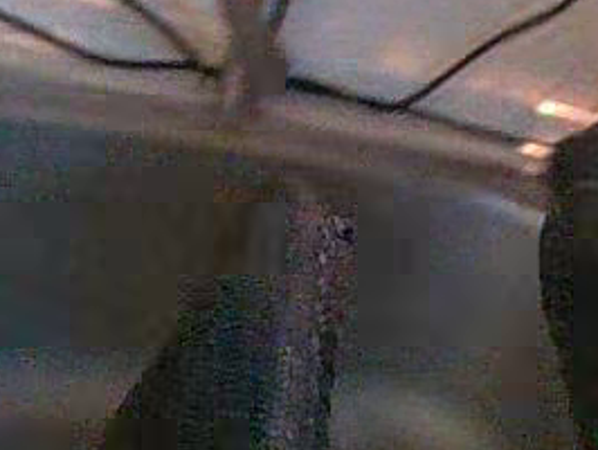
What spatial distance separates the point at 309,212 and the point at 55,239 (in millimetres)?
408

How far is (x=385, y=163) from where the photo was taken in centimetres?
55.9

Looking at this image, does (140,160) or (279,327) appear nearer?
(279,327)

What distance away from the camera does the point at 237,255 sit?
81mm

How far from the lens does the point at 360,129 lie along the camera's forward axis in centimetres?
58.9

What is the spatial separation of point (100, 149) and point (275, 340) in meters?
0.41

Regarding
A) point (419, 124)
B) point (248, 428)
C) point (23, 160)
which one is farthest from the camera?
point (419, 124)

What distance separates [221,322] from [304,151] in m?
0.46

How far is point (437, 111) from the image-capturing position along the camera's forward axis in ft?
2.16

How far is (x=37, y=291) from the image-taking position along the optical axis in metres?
0.49

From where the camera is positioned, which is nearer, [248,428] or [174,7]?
[248,428]

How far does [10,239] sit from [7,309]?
4.0 cm

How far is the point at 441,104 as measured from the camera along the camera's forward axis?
0.66 metres

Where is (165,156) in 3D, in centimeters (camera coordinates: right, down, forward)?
(-7.1, -3.7, 48.9)

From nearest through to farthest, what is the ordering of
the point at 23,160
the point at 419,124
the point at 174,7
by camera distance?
the point at 23,160, the point at 174,7, the point at 419,124

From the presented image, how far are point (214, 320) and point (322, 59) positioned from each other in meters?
0.55

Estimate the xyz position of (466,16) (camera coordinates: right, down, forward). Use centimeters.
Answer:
(12.0, -15.0, 64.0)

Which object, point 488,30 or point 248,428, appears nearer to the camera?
point 248,428

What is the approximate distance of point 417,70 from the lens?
25.41 inches

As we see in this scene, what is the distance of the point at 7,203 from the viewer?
1.498ft

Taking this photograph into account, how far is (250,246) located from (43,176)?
0.40 metres

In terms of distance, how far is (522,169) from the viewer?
632 millimetres

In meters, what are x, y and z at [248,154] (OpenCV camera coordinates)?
(-0.028, -0.040, 0.509)
